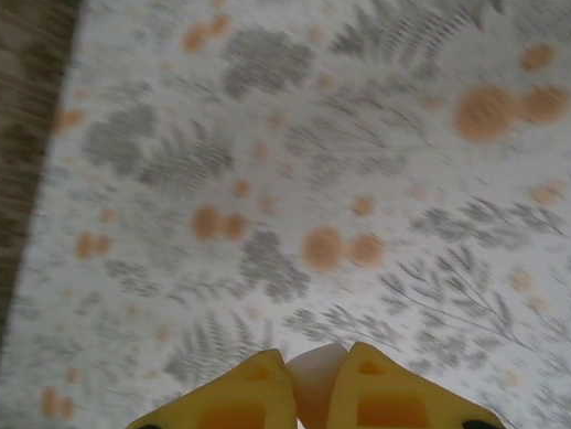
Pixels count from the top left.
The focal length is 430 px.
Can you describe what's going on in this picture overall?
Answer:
A yellow gripper reaches in from the bottom of the view, with a pale, smooth object between its fingertips. Behind it is a light surface printed with plants and round spots, and a darker brownish area shows along the left side. The picture is dim and a little blurry.
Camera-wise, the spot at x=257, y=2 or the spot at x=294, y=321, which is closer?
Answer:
the spot at x=294, y=321
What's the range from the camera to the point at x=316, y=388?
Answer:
roughly 8.0 centimetres
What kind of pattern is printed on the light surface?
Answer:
Grey leafy sprigs and orange round spots
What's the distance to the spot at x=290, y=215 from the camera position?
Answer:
roughly 41.0 centimetres
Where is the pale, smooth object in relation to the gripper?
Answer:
It is between the two yellow fingertips of the gripper.
